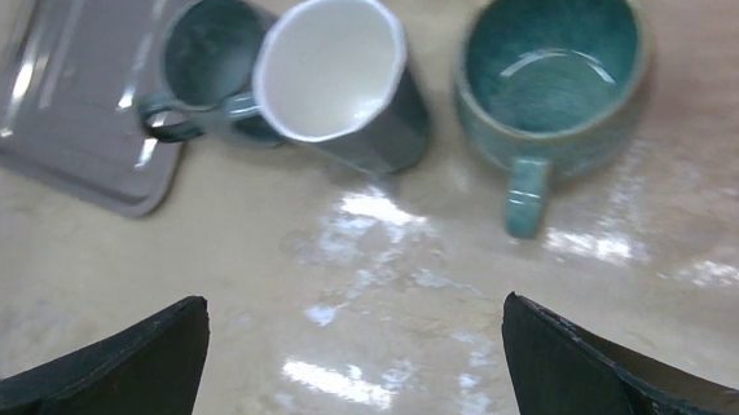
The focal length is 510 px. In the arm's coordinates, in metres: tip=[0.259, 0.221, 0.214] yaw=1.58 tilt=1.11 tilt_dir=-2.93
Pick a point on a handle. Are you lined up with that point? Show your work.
Handle: at (531, 172)
Spot straight below the gripper: (473, 327)
Error right in the picture ≈ 0.045 m
Error up in the picture ≈ 0.076 m
Picture right, in the arm's axes = (cos(yaw), sin(yaw)) = (cos(1.58), sin(1.58)) = (-0.009, 1.000)
Picture up, in the arm's axes = (-sin(yaw), cos(yaw)) = (-1.000, -0.009)
Move = error right · picture right + error up · picture up = 0.045 · (-0.009, 1.000) + 0.076 · (-1.000, -0.009) = (-0.076, 0.044) m
Target = tip + move = (0.259, 0.221) + (-0.076, 0.044) = (0.183, 0.265) m
Distance to move = √((-0.076)² + 0.044²) = 0.088 m
Lined up (within 0.02 m)? 0.088 ≥ 0.02, so no
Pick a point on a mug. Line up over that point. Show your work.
Mug: at (550, 75)
Spot straight below the gripper: (473, 327)
Error right in the picture ≈ 0.058 m
Error up in the picture ≈ 0.155 m
Picture right, in the arm's axes = (cos(yaw), sin(yaw)) = (cos(1.58), sin(1.58)) = (-0.009, 1.000)
Picture up, in the arm's axes = (-sin(yaw), cos(yaw)) = (-1.000, -0.009)
Move = error right · picture right + error up · picture up = 0.058 · (-0.009, 1.000) + 0.155 · (-1.000, -0.009) = (-0.156, 0.057) m
Target = tip + move = (0.259, 0.221) + (-0.156, 0.057) = (0.103, 0.278) m
Distance to move = √((-0.156)² + 0.057²) = 0.166 m
Lined up before moving (within 0.02 m)? 0.166 ≥ 0.02, so no
